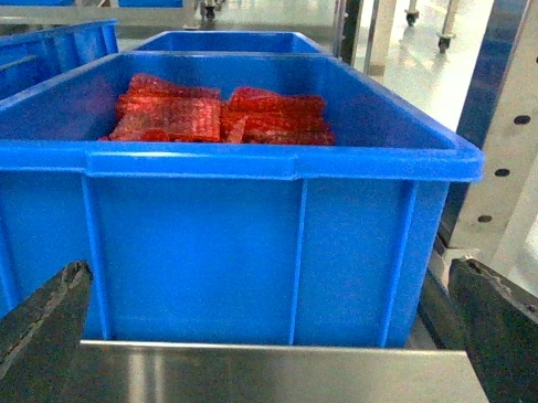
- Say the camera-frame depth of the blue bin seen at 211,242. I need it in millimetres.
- 298 millimeters
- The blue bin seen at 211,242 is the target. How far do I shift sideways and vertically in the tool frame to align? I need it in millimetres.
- 22 millimeters to the left / 116 millimeters down
